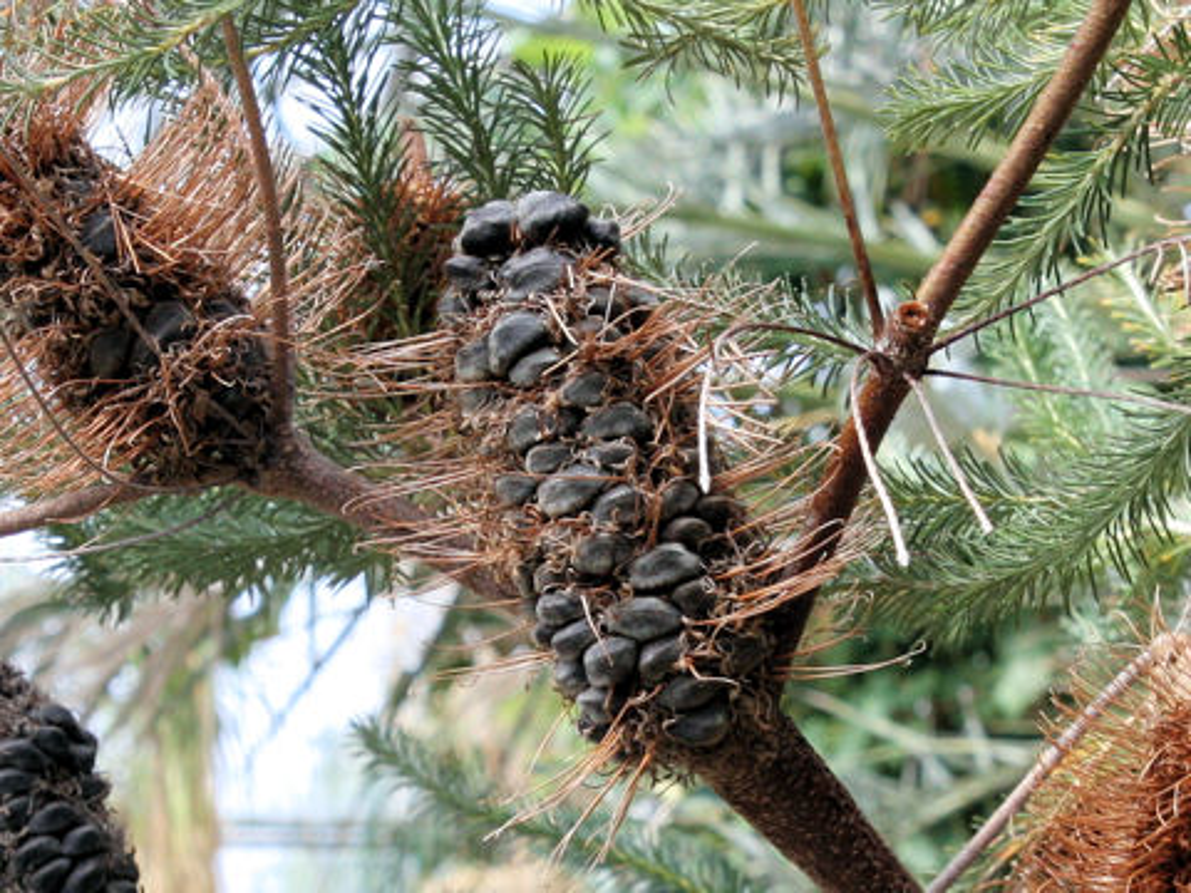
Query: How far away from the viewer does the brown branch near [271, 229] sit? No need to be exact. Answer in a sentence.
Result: I'd estimate 61 centimeters.
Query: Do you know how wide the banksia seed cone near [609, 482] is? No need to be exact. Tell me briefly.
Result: 8 centimeters, roughly.
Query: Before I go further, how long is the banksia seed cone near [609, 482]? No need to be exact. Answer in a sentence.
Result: It measures roughly 14 centimeters.
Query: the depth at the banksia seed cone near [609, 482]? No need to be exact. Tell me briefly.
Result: About 58 centimeters.
